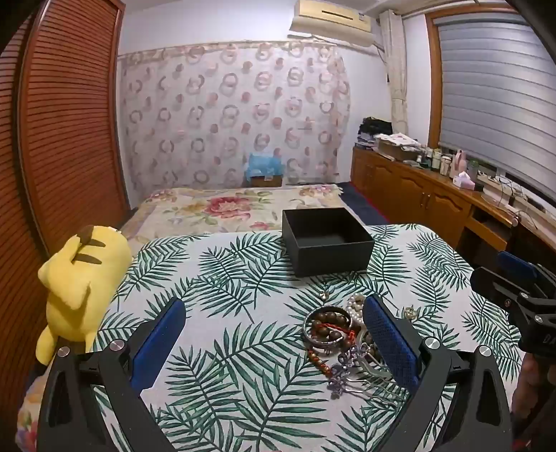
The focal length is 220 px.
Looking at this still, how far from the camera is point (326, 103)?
1.95m

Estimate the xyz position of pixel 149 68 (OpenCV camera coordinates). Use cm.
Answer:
(-122.6, -154.7, 144.8)

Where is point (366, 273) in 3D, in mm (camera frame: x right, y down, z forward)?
(147, 78, 341)

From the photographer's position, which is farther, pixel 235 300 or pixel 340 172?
pixel 340 172

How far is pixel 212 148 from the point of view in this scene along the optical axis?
1987mm

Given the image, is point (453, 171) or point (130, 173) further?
point (130, 173)

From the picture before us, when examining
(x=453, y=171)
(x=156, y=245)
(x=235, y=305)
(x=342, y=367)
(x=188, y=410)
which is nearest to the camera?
(x=188, y=410)

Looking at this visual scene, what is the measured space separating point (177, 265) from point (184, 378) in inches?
8.24

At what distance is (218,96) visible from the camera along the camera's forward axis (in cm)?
177.1

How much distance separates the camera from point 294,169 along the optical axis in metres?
2.24

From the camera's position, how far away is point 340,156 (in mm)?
2273

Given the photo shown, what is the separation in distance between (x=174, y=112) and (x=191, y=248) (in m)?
1.93

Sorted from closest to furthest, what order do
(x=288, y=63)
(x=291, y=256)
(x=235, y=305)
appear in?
1. (x=235, y=305)
2. (x=291, y=256)
3. (x=288, y=63)

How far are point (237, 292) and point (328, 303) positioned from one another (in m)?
0.13

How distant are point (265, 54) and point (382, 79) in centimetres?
131.9

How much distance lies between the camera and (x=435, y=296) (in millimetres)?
282

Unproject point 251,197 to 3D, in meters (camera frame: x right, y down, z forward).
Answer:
(-0.169, -0.179, 1.376)

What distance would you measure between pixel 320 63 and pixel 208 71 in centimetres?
109.8

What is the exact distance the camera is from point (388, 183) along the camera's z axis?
174.5 centimetres

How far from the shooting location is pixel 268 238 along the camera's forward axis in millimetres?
429

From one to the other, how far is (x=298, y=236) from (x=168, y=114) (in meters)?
2.01

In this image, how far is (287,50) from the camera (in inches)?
65.15

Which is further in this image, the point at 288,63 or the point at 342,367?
the point at 288,63
